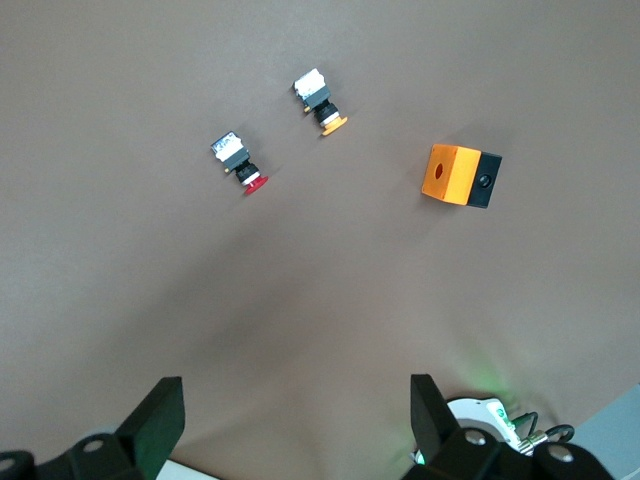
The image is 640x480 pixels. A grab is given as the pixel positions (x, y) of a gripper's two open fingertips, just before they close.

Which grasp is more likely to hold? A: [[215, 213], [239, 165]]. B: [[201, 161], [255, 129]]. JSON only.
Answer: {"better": "B", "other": "finger_hits_object"}

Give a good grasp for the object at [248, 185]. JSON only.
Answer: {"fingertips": [[230, 187], [256, 139]]}

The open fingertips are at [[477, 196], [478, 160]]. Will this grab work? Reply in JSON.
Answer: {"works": false, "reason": "too_narrow"}

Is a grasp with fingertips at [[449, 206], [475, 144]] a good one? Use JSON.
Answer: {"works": true}

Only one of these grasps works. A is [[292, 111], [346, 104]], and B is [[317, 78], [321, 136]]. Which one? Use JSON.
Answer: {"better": "A", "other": "finger_hits_object"}

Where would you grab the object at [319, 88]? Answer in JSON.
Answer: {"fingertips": [[295, 74], [334, 134]]}

